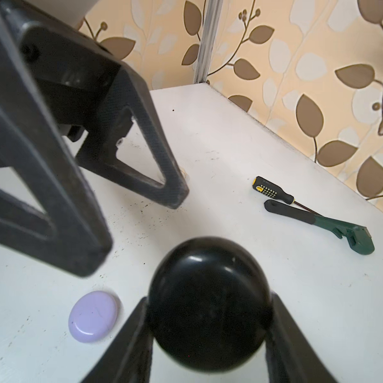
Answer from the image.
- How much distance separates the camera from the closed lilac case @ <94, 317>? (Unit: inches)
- approx. 9.4 in
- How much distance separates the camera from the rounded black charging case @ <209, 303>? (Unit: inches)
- approx. 3.1 in
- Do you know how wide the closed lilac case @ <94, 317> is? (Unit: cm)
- approx. 5.0 cm
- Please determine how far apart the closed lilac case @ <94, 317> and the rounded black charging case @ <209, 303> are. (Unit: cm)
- approx. 22.5 cm
